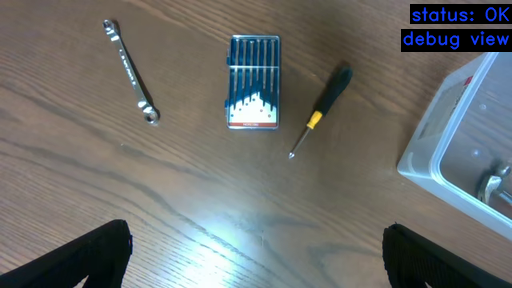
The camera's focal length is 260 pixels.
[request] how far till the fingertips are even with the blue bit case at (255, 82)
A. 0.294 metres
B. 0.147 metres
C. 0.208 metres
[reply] A
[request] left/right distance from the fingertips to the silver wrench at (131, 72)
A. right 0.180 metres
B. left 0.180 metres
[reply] B
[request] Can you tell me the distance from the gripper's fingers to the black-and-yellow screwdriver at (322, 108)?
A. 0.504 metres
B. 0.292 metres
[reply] B
